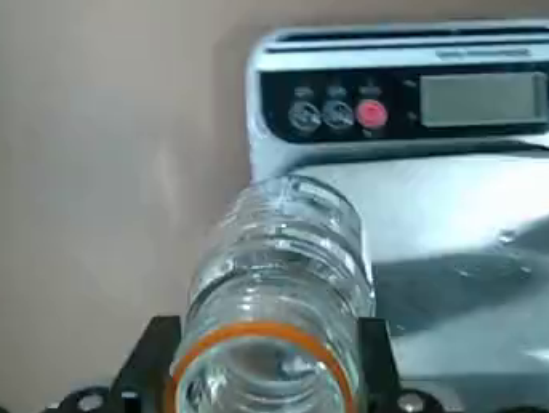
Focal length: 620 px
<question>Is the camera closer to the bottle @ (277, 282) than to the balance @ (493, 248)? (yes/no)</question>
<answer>Yes</answer>
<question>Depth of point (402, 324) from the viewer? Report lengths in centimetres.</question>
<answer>Somewhere near 28.2 cm.</answer>
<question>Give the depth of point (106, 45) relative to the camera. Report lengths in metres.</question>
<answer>The camera is 0.283 m from point (106, 45).</answer>
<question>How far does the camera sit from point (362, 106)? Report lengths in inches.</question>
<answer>10.4 in or so.</answer>
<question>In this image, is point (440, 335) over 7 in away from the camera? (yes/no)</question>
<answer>Yes</answer>
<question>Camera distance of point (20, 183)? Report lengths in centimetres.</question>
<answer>29.4 cm.</answer>
